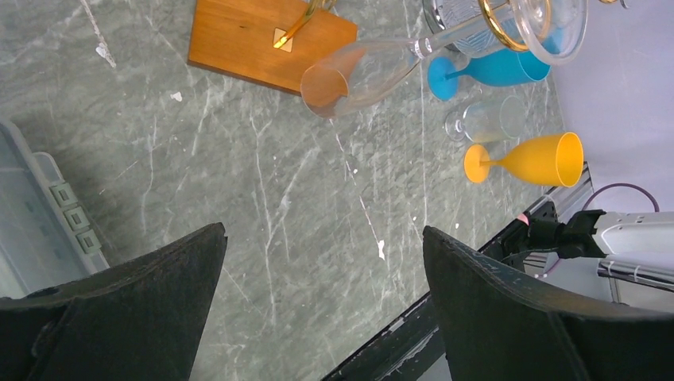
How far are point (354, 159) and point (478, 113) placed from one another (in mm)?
222

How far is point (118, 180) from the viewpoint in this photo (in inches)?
14.54

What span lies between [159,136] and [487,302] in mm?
396

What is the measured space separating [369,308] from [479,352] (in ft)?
1.549

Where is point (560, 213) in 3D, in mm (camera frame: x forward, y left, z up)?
(813, -537, -51)

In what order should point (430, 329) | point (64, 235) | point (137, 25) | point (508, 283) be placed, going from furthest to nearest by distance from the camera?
1. point (430, 329)
2. point (137, 25)
3. point (64, 235)
4. point (508, 283)

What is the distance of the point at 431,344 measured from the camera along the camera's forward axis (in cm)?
60.4

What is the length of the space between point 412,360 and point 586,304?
582 mm

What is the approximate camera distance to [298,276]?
0.479 metres

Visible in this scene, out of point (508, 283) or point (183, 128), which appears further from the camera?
point (183, 128)

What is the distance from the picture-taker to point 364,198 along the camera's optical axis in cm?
53.0

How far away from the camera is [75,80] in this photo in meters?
0.348

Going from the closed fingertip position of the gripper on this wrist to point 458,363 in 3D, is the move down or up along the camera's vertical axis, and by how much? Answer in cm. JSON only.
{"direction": "down", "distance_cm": 3.6}

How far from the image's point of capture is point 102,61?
1.176 feet

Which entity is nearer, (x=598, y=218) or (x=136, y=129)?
(x=136, y=129)

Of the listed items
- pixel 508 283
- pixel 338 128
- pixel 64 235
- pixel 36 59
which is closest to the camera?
pixel 508 283

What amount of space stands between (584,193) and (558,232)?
274mm

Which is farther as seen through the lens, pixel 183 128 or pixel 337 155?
pixel 337 155

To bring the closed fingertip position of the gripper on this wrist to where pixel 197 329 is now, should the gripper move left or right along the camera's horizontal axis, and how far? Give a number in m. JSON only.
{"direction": "left", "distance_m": 0.043}

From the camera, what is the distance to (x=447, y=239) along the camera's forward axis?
122 mm

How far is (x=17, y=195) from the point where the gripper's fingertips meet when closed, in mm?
212

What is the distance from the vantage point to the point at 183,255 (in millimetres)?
110

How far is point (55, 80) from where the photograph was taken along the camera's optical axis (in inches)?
13.38

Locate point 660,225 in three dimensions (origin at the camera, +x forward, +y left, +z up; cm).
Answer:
(52.9, -50.6, -5.0)

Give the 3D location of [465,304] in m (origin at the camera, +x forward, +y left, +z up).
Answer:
(0.100, -0.038, -0.033)

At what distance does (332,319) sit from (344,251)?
0.336 ft

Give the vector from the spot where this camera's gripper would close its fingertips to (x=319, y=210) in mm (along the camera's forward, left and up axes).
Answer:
(343, 17, -8)
